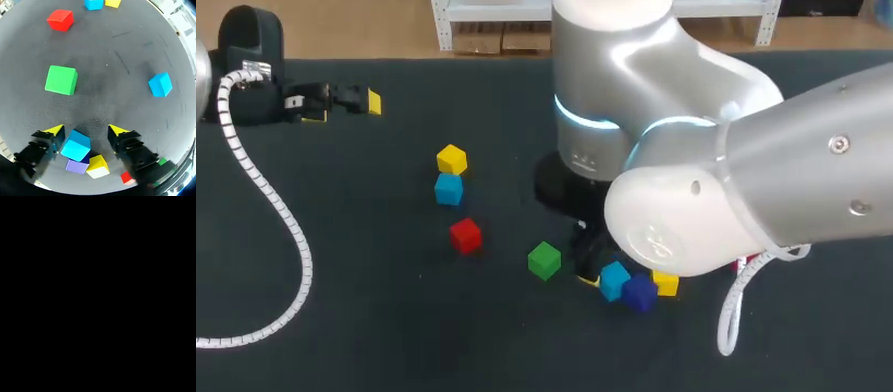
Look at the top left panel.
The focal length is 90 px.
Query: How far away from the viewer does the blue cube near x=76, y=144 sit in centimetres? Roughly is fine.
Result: approx. 8 cm
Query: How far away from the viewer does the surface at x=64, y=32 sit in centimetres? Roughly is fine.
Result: approx. 11 cm
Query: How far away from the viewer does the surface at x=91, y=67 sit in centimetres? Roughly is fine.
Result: approx. 12 cm
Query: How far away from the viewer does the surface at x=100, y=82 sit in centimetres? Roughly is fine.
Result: approx. 12 cm
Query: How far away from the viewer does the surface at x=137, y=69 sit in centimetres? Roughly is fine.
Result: approx. 12 cm
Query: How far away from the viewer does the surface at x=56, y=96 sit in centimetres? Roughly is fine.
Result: approx. 11 cm
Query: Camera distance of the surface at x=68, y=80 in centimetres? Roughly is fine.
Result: approx. 8 cm
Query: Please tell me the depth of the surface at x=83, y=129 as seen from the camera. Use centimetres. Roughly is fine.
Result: approx. 12 cm
